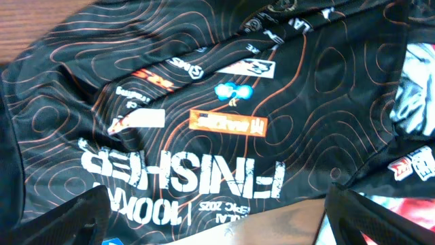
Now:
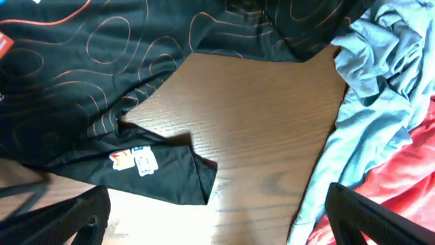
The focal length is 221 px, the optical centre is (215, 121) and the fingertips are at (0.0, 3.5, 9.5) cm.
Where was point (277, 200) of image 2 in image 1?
[289, 239]
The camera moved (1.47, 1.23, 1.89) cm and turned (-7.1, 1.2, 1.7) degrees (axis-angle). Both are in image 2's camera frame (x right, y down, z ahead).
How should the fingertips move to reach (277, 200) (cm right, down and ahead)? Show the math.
Same point in image 1: (289, 239)
Lens distortion: small
Corrected for the turn = (289, 239) rotated by (7.1, -1.2, -1.7) degrees = (283, 203)
Shift in x = 283 - 277 = 6 px, too small to triangulate
Estimated depth ≈ 32.0 cm
Right of the camera = (x - centre x) · depth / focal length = (277 - 215) · 32.0 / 221 = 9.0 cm
Down from the camera = (y - centre y) · depth / focal length = (200 - 121) · 32.0 / 221 = 11.4 cm
Offset = (right, down, depth) - fingertips = (9.0, 11.4, 32.0) - (0.0, 3.5, 9.5) = (9.0, 7.9, 22.5) cm
Would closing now pinch that exact spot? no
